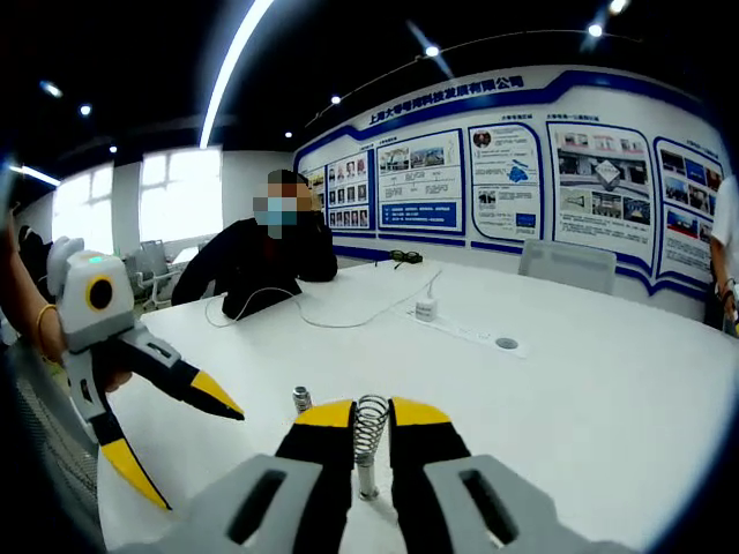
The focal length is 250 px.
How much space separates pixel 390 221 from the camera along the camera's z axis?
111.96 inches

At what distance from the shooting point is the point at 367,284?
2.403 feet

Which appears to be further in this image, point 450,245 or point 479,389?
point 450,245

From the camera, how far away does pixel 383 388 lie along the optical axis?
0.910ft

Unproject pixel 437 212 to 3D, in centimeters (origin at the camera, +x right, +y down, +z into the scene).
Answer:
(64.9, -74.2, 235.2)

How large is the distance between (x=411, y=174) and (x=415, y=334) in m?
2.437

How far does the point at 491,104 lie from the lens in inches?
61.71

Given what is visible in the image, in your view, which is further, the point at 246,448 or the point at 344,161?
the point at 344,161

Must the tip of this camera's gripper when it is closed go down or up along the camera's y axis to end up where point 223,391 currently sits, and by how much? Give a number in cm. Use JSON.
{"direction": "down", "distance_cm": 1.9}

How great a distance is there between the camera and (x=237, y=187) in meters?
3.854

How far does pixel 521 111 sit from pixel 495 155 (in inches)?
20.47

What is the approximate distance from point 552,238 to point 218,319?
7.024 feet

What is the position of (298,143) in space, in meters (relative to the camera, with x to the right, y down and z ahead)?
(-1.507, -2.848, 4.119)

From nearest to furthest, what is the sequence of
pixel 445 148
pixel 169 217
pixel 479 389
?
1. pixel 479 389
2. pixel 445 148
3. pixel 169 217

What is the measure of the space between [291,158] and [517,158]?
14.384ft

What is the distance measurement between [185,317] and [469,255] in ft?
7.367

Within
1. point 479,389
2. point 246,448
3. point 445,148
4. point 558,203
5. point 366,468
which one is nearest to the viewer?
point 366,468

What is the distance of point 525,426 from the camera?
0.612 feet

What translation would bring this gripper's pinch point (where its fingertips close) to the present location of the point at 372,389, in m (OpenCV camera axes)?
(-0.005, 0.065, 0.151)

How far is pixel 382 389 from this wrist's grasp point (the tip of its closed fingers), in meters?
0.164

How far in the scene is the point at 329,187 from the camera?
361.0 centimetres

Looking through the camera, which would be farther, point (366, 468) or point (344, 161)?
point (344, 161)

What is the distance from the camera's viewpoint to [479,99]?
1.627m

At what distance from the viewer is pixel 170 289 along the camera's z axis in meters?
1.727

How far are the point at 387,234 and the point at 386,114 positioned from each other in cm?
156.8

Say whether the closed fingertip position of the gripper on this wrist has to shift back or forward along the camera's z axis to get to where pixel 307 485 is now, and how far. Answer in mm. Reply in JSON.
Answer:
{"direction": "back", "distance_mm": 81}

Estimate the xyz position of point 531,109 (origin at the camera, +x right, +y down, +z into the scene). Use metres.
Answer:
(1.341, -1.497, 1.312)
